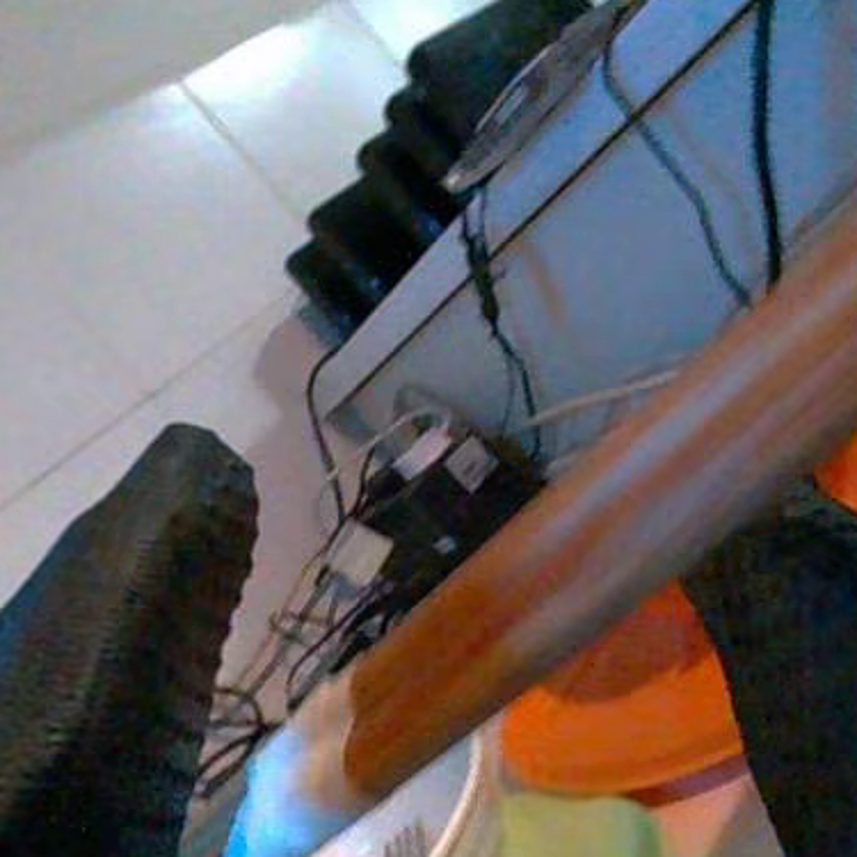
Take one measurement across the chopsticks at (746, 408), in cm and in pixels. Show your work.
Real size ≈ 1.2 cm
Opposite edges: (702, 354), (800, 474)
Apparent size = √((800 - 702)² + (474 - 354)²) = 155 px
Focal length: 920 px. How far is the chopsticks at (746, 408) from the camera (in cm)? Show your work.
Distance from the camera = focal length · real size / apparent size = 920 · 1.2 / 155 = 7.1 cm
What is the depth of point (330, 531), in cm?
90.2
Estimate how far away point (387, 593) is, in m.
0.74
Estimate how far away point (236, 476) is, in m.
0.10
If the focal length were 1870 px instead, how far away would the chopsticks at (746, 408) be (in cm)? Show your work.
Distance from the camera = focal length · real size / apparent size = 1870 · 1.2 / 155 = 14.5 cm
